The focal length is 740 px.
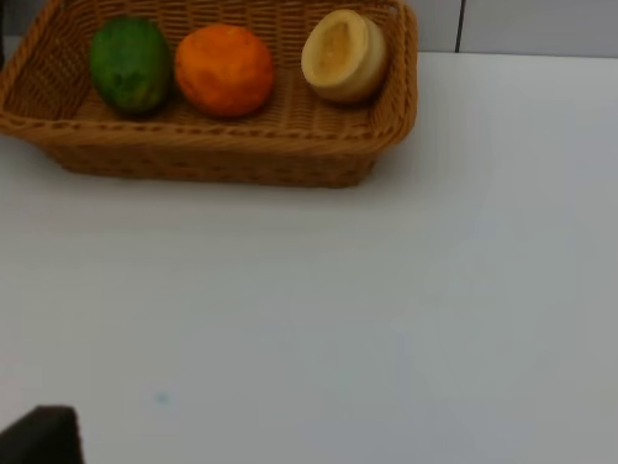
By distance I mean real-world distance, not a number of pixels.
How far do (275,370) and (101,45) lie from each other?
28.7cm

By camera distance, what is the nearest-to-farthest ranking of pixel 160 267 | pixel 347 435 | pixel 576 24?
pixel 347 435 → pixel 160 267 → pixel 576 24

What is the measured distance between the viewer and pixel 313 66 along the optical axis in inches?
23.20

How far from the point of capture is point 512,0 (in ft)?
2.094

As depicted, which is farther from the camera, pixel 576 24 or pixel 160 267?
pixel 576 24

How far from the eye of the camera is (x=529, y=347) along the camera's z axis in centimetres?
45.4

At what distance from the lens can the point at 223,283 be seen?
0.502 metres

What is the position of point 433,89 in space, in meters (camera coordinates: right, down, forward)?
(0.108, -0.124, 0.646)

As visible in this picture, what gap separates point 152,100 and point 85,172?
7.5cm

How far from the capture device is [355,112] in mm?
611

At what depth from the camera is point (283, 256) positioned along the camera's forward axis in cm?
51.6

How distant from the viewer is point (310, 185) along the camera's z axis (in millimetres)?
560

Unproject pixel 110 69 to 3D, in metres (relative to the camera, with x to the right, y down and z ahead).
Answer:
(-0.147, -0.121, 0.565)

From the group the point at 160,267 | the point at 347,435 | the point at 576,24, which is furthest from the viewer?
the point at 576,24

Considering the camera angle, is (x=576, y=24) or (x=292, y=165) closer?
(x=292, y=165)

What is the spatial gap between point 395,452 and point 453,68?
0.379 meters

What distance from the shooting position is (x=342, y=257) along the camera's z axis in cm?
51.3

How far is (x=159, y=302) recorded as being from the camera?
0.492m

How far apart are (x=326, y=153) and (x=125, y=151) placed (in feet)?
0.471

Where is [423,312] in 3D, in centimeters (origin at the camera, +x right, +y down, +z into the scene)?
(7.4, 5.2, 47.7)

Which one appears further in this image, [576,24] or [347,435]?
[576,24]

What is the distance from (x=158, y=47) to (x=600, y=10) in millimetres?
370

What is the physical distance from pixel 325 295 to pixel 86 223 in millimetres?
186
